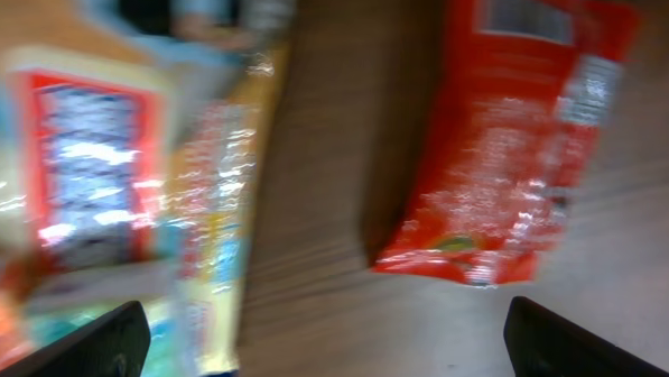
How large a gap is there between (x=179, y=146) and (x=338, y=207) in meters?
0.09

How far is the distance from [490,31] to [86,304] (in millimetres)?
195

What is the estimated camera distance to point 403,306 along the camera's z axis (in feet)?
0.77

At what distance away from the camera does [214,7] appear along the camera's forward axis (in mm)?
122

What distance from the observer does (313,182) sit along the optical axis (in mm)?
192

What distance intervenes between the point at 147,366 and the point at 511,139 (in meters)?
0.19

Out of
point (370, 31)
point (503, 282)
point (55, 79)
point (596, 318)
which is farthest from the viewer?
point (596, 318)

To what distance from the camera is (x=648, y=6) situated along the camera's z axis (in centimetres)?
20.6

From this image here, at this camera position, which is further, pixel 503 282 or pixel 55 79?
pixel 503 282

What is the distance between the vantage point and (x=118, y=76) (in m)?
0.12

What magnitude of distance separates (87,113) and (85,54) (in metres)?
0.02

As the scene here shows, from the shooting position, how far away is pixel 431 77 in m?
0.19

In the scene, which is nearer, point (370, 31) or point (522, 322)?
point (522, 322)

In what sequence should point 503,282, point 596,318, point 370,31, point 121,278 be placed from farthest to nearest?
point 596,318 → point 503,282 → point 370,31 → point 121,278

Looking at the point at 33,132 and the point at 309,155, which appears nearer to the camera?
the point at 33,132

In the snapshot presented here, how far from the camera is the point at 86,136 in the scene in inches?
5.08

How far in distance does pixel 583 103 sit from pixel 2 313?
10.33 inches

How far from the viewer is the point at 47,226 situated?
0.462ft

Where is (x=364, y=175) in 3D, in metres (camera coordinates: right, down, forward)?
(0.016, -0.007, 0.198)

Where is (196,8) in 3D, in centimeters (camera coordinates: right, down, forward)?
(-4.6, -6.0, 12.1)

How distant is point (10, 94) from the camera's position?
0.12m

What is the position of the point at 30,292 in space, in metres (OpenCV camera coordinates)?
(-0.118, 0.040, 0.138)
